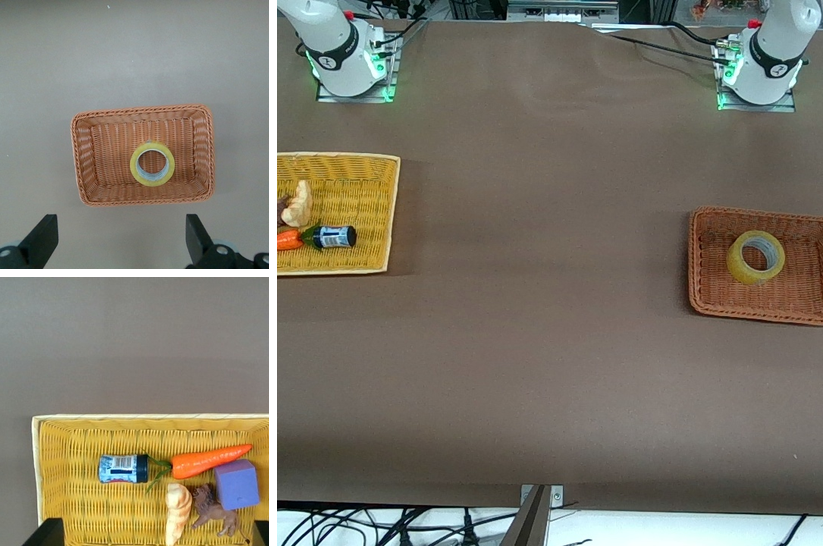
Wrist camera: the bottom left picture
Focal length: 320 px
Query: gripper aperture needed for the purple block at 237,485?
Result: 66 mm
Query: what's the real distance the small dark bottle at 122,468 to the yellow basket at 48,460
Result: 120 mm
